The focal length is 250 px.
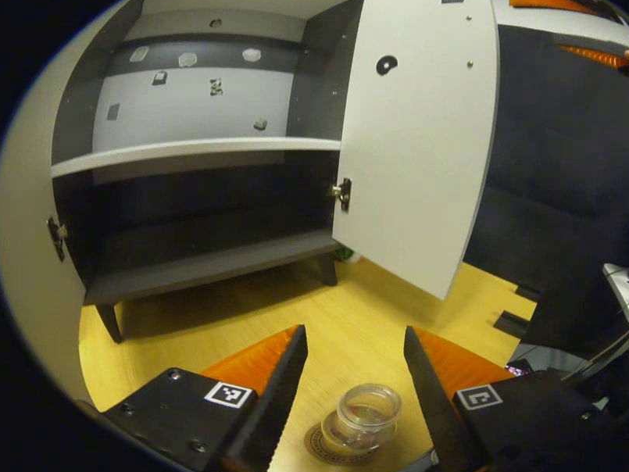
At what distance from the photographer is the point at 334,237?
448 mm

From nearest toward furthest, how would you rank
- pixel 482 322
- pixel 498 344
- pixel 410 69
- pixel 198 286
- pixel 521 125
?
pixel 410 69, pixel 498 344, pixel 482 322, pixel 198 286, pixel 521 125

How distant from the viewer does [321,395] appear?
0.878 ft

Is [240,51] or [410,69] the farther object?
[240,51]

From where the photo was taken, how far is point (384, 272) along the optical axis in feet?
1.792

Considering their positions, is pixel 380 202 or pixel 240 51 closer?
pixel 380 202

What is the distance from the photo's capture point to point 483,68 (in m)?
0.158

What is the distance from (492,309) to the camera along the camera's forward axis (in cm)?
40.6

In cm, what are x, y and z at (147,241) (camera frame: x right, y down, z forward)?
(-33.1, 1.7, 41.1)

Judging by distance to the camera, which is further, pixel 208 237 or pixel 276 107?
pixel 276 107

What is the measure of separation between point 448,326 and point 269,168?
55.0 centimetres

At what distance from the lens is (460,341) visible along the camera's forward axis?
337mm

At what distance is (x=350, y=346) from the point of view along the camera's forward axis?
0.351m

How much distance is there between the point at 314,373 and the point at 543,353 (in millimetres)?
1489

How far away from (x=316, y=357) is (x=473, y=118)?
1.326 feet

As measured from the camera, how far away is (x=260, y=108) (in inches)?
20.10

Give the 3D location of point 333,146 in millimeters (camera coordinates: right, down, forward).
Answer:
(26, -164, 380)

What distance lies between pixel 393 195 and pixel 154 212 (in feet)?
1.620

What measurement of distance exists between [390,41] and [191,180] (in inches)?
19.07

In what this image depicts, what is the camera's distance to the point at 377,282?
1.670 feet

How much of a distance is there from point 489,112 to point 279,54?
52.8cm

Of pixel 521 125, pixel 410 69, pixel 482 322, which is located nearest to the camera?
pixel 410 69

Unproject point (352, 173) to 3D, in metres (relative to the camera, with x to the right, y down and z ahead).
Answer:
(0.058, -0.110, 0.376)
